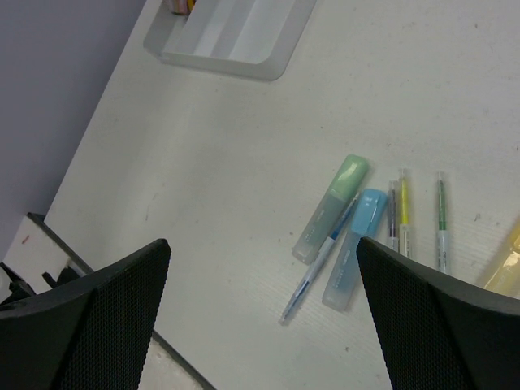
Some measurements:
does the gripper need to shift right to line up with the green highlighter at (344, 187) Yes.
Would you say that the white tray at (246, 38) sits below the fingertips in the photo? No.
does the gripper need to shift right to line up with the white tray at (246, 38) No.
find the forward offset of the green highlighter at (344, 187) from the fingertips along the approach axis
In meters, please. 0.128m.
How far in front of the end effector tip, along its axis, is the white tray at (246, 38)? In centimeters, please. 37.5cm.
